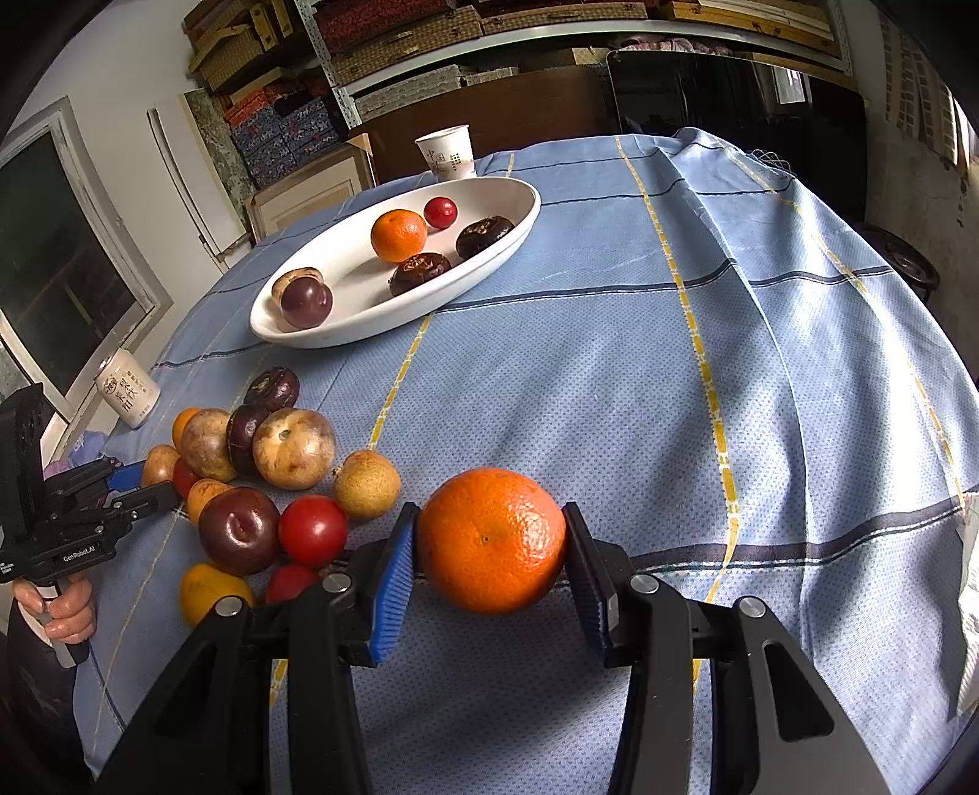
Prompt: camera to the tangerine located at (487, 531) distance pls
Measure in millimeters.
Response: 96 millimeters

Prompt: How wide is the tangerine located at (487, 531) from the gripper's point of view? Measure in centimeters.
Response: 4.1 centimeters

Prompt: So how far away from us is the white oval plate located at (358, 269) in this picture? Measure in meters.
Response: 0.313 meters

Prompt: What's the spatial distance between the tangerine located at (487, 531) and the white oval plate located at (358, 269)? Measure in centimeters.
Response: 29.9 centimeters

